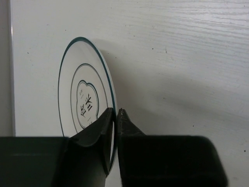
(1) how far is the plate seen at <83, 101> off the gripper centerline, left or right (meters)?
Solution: Looks like 0.040 meters left.
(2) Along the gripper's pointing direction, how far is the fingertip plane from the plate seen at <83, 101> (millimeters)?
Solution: About 29 millimeters along the axis.
